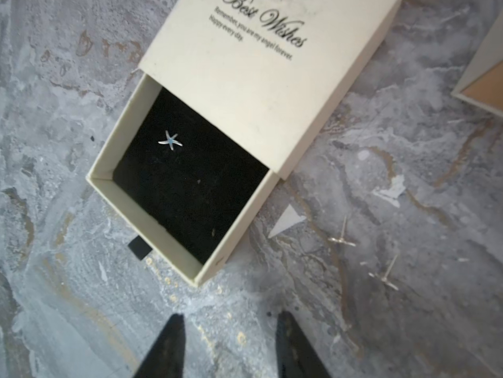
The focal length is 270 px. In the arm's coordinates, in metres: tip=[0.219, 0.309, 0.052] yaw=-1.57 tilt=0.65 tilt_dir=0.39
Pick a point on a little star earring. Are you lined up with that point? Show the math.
Little star earring: at (170, 140)
Where the gripper would land if lowered straight down: (256, 297)
Offset right in the picture ≈ -0.042 m
Offset up in the picture ≈ 0.073 m
Picture right, in the arm's axes = (cos(yaw), sin(yaw)) = (cos(-1.57), sin(-1.57)) = (0.001, -1.000)
Picture up, in the arm's axes = (-sin(yaw), cos(yaw)) = (1.000, 0.001)
Move = offset right × picture right + offset up × picture up = -0.042 × (0.001, -1.000) + 0.073 × (1.000, 0.001) = (0.073, 0.042) m
Goal = tip + move = (0.219, 0.309) + (0.073, 0.042) = (0.292, 0.351) m
Distance to move = √(0.073² + 0.042²) = 0.084 m
Lined up (within 0.02 m)? 0.084 ≥ 0.02, so no
